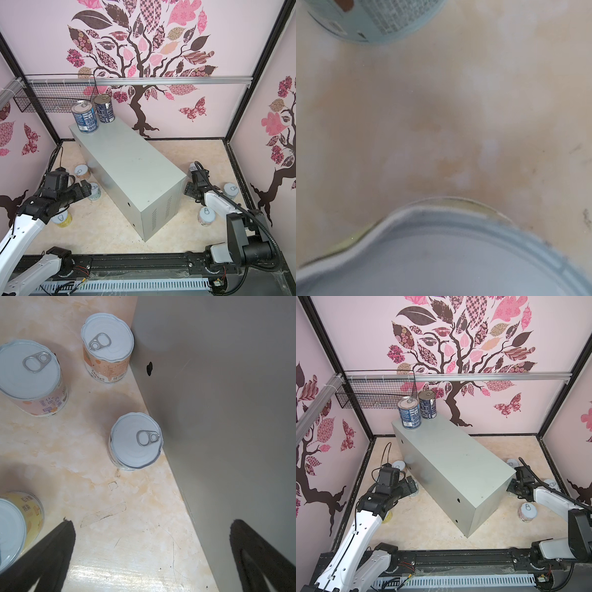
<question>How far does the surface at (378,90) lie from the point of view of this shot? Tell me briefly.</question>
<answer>145 millimeters.</answer>
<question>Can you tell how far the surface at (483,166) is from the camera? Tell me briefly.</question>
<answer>About 137 millimeters from the camera.</answer>
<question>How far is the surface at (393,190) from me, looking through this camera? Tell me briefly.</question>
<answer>About 140 millimeters.</answer>
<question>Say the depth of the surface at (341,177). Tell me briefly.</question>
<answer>Approximately 143 millimeters.</answer>
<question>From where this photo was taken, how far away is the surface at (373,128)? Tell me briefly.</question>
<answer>Approximately 143 millimeters.</answer>
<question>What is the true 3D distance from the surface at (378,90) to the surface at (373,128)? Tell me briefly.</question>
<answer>Just about 15 millimeters.</answer>
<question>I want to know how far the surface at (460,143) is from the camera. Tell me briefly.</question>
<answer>Somewhere near 139 millimeters.</answer>
